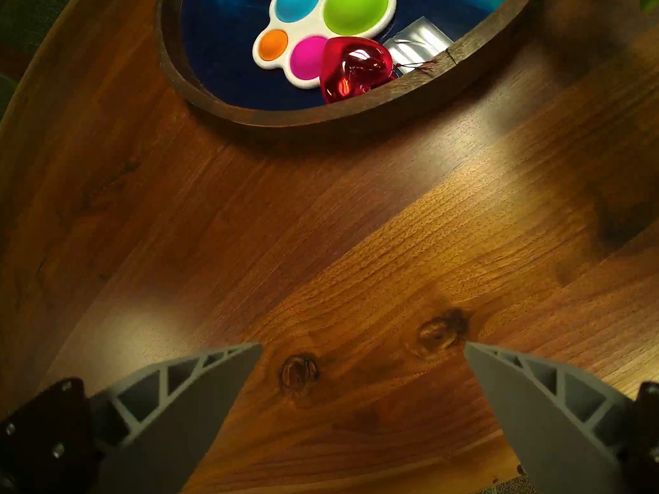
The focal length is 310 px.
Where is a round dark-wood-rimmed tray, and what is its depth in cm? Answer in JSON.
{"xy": [474, 52], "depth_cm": 19.8}
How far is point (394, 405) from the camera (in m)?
0.272
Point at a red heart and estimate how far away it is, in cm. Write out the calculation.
Position in the image: (357, 65)
Endpoints: (319, 74), (389, 52)
Size in pixels = sqrt((389 - 319)^2 + (74 - 52)^2) = 73 px
Physical size ≈ 5.8 cm
Distance = focal length * physical size / size in pixels = 310 * 5.8 / 73 = 24.6 cm
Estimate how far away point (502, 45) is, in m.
0.213
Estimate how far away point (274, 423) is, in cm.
30.8
